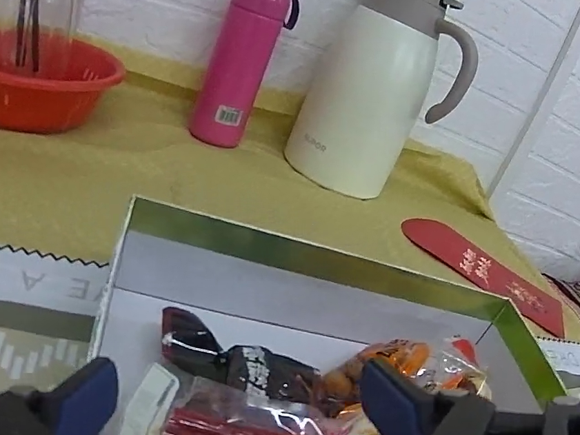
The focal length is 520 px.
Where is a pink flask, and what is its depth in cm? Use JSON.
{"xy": [263, 3], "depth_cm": 49.9}
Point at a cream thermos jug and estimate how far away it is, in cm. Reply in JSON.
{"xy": [358, 114], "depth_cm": 54.7}
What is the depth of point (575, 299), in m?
0.805
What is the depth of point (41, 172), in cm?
39.4
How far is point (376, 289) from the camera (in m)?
0.329
